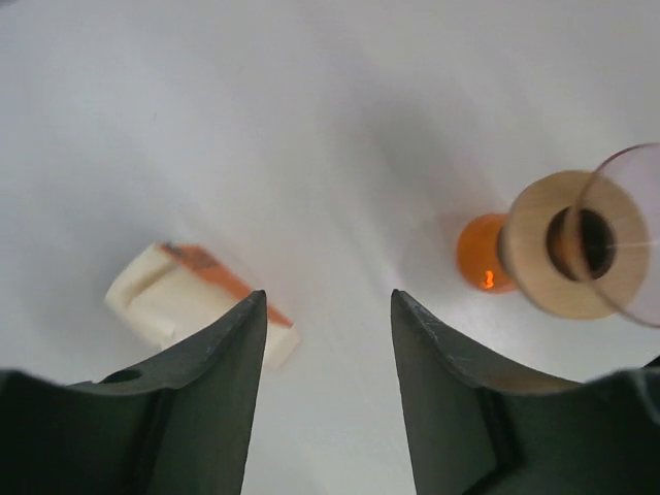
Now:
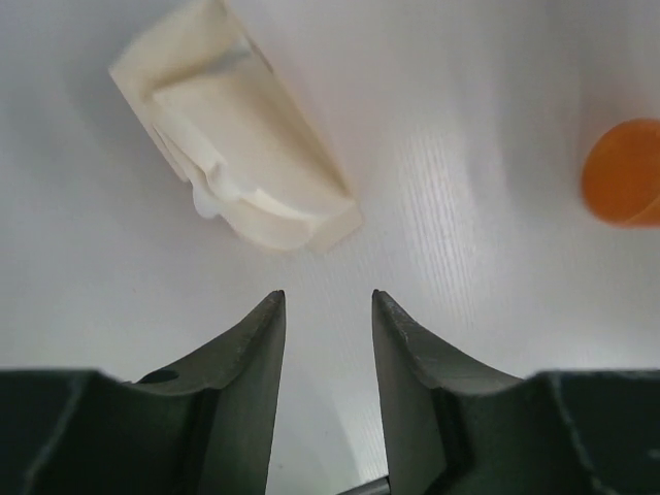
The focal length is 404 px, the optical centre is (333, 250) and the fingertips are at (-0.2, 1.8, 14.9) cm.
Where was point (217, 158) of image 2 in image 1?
[173, 325]
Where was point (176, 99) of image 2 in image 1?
[147, 296]
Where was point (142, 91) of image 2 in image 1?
[126, 301]
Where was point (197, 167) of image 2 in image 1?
[162, 334]
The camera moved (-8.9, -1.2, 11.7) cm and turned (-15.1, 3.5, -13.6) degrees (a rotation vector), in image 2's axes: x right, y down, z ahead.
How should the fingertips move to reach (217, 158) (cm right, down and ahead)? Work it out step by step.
Match in image 1: (173, 325)
Lens distortion: small
Corrected for the turn = (173, 325) rotated by (15.1, -3.5, 13.6) degrees = (143, 175)
Shift in x = 143 − 217 = -74 px
Pixels from centre = 143 − 333 = -190 px
Depth = (focal length × move right − pixels from centre × move ahead) ÷ shift = (404 × (-8.9) − (-190) × 11.7) ÷ (-74) = (-3595.6 − (-2223)) ÷ (-74) = -1372.6 ÷ (-74) = 18.5 cm
Right of the camera = (x − centre x) × depth ÷ focal length = (217 − 333) × 18.5 ÷ 404 = -5.3 cm
Down from the camera = (y − centre y) × depth ÷ focal length = (158 − 250) × 18.5 ÷ 404 = -4.2 cm
Offset = (right, down, depth) − fingertips = (-5.3, -4.2, 18.5) − (-0.2, 1.8, 14.9) = (-5.1, -6.0, 3.6) cm
Between the fingers? no
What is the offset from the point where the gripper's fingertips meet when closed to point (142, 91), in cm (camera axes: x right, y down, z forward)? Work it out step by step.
Match in image 1: (126, 301)
Lens distortion: small
Corrected for the turn = (126, 301) rotated by (15.1, -3.5, 13.6) degrees = (96, 139)
Shift in y = 139 − 91 = 48 px
Pixels from centre = 139 − 250 = -111 px
Depth = (focal length × move down − pixels from centre × move ahead) ÷ shift = (404 × (-1.2) − (-111) × 11.7) ÷ 48 = (-484.8 − (-1298.7)) ÷ 48 = 813.9 ÷ 48 = 17.0 cm
Right of the camera = (x − centre x) × depth ÷ focal length = (142 − 333) × 17.0 ÷ 404 = -8.0 cm
Down from the camera = (y − centre y) × depth ÷ focal length = (91 − 250) × 17.0 ÷ 404 = -6.7 cm
Offset = (right, down, depth) − fingertips = (-8.0, -6.7, 17.0) − (-0.2, 1.8, 14.9) = (-7.8, -8.5, 2.1) cm
Between the fingers? no
